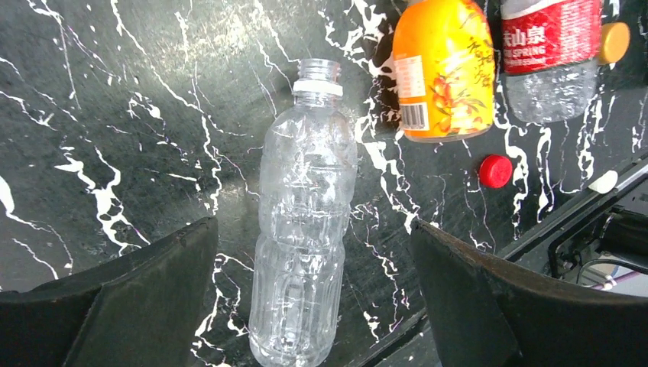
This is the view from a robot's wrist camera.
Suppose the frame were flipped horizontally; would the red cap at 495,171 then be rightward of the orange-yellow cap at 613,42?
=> yes
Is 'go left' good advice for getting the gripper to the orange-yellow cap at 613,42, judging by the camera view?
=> no
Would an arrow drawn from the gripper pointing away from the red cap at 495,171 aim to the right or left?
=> left
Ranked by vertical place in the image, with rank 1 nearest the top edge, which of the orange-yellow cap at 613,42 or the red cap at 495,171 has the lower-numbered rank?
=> the orange-yellow cap
